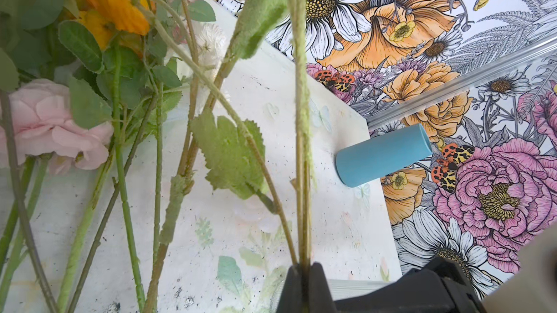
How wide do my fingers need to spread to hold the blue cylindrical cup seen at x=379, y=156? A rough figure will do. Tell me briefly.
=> Around 3 in, I'd say.
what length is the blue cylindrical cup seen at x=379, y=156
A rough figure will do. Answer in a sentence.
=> That's around 9 in.
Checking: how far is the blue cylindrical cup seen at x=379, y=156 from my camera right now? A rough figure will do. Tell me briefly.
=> Roughly 22 in from the viewpoint.
